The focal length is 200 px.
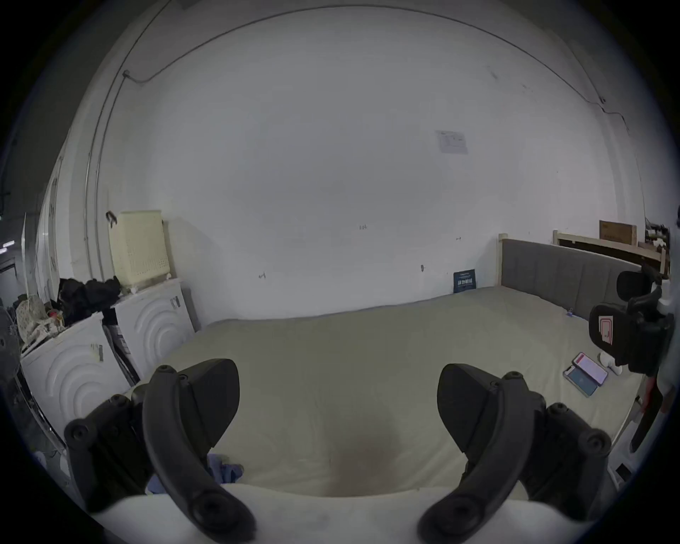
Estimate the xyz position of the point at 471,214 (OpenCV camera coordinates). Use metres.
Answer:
(0.854, -0.381, 1.095)

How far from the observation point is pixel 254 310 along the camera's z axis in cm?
122.3

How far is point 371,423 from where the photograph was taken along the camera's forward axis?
405mm

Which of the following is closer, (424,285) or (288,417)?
(288,417)

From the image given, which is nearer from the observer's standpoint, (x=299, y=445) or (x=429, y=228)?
(x=299, y=445)

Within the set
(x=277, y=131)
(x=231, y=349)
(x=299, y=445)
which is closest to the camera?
(x=299, y=445)

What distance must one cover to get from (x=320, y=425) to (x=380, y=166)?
1.220m

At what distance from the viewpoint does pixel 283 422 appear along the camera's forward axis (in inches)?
16.81

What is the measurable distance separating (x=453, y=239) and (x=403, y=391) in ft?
3.262

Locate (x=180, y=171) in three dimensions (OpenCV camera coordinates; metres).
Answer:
(-1.143, -0.724, 1.018)

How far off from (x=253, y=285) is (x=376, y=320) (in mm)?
774

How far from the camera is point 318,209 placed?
3.605ft

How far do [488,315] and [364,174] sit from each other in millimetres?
994

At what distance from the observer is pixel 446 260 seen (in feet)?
3.794

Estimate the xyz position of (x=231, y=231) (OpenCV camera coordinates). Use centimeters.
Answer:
(-68.0, -25.7, 112.2)

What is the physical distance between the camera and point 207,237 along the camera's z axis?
1.129 meters

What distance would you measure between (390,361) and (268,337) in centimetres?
60.5

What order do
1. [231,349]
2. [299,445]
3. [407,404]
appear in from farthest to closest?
1. [231,349]
2. [407,404]
3. [299,445]

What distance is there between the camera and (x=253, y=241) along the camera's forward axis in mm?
1134

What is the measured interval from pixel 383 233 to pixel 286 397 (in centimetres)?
94.8

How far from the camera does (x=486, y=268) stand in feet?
3.816

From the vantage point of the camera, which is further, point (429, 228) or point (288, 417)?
point (429, 228)

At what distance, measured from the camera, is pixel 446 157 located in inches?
40.17
